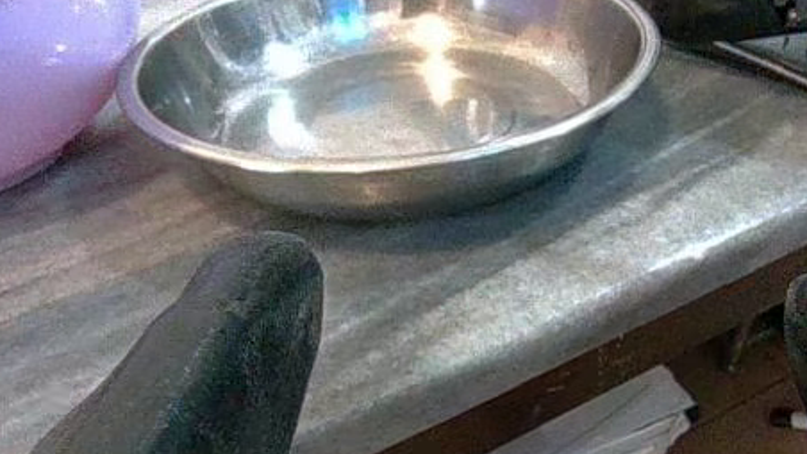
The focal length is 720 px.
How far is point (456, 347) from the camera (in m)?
0.160
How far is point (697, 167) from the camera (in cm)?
21.0
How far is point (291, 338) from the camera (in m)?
0.088
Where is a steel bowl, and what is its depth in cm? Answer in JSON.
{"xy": [409, 88], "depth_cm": 24.8}
